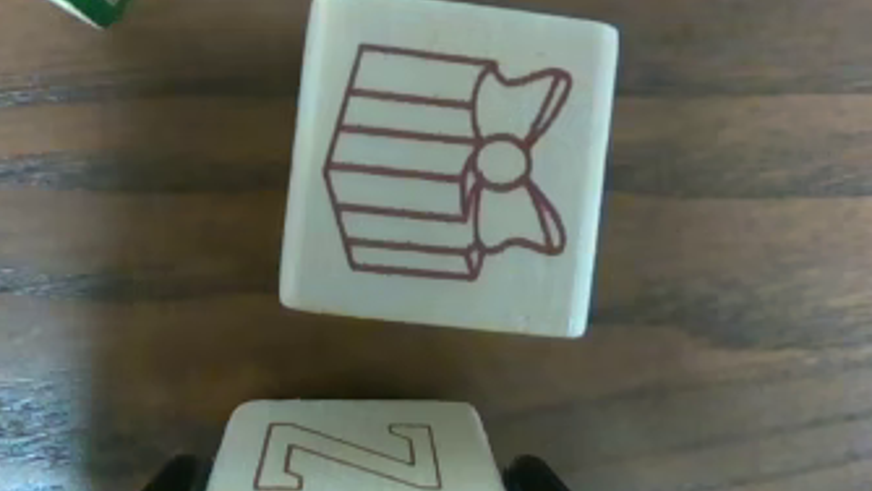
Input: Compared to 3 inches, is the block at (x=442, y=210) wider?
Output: nope
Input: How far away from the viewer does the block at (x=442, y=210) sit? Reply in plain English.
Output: The distance between the lens and the block at (x=442, y=210) is 3.1 inches.
